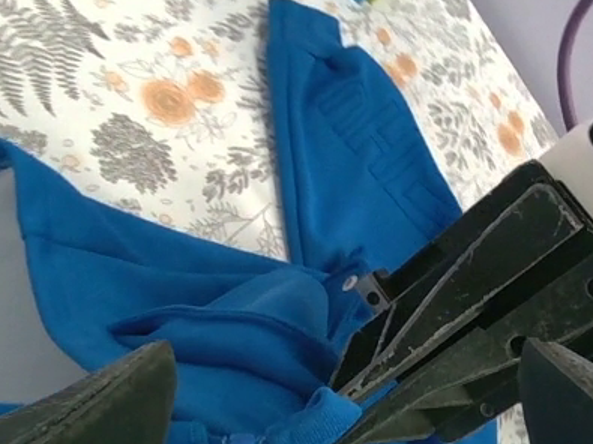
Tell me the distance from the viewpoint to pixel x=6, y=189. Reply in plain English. Maybe 16.4 inches.
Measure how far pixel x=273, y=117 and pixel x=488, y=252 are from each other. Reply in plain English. Just about 14.6 inches.
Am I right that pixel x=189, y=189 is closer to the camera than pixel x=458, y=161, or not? yes
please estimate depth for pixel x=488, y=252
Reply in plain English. Looks like 8.6 inches.
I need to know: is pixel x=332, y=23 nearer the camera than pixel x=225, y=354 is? no
